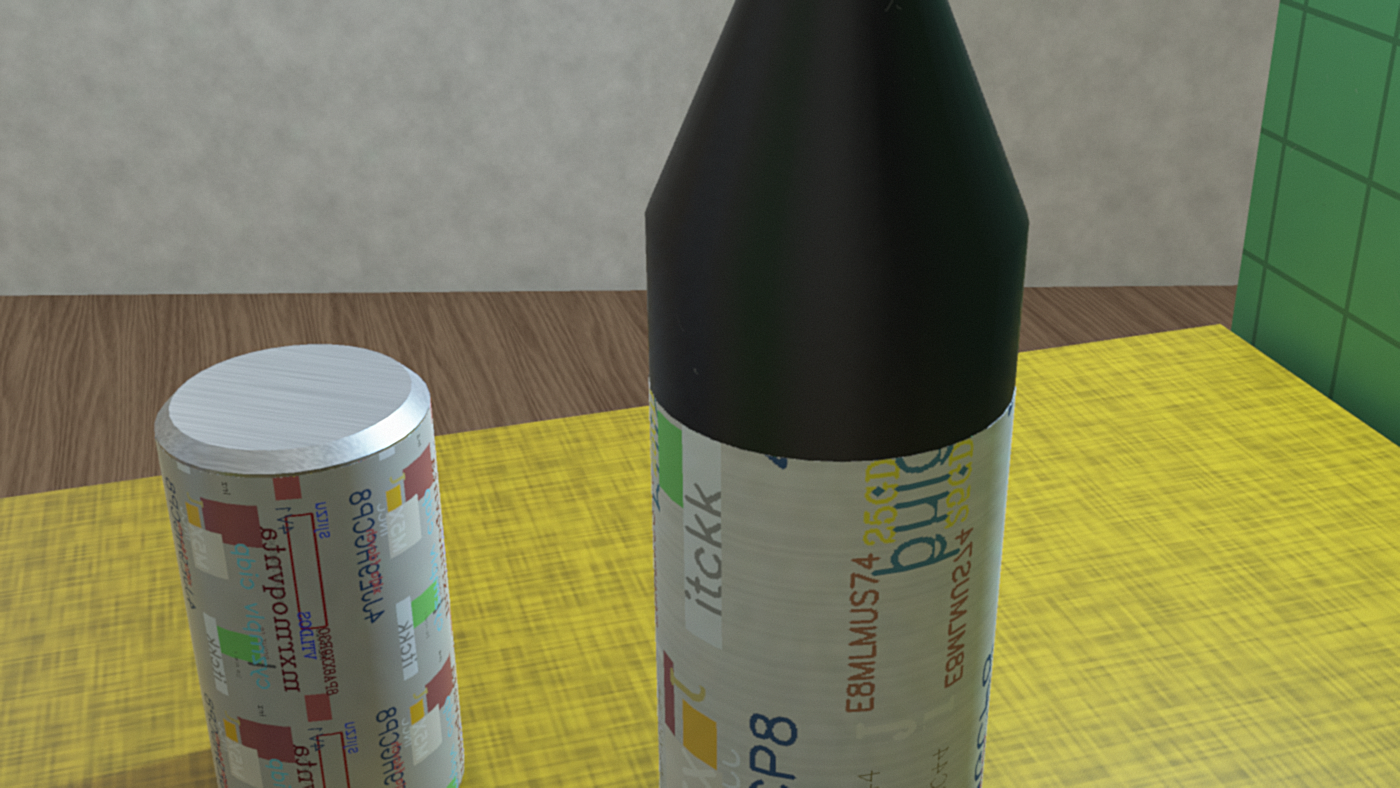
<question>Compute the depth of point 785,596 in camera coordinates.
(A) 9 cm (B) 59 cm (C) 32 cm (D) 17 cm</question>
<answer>C</answer>
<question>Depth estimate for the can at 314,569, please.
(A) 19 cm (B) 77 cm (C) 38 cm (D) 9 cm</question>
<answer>C</answer>
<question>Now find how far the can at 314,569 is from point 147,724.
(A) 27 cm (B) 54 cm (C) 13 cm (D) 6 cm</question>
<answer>C</answer>
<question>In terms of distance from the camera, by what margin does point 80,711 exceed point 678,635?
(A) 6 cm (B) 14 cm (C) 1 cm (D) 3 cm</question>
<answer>B</answer>
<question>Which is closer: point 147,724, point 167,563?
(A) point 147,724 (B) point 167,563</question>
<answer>A</answer>
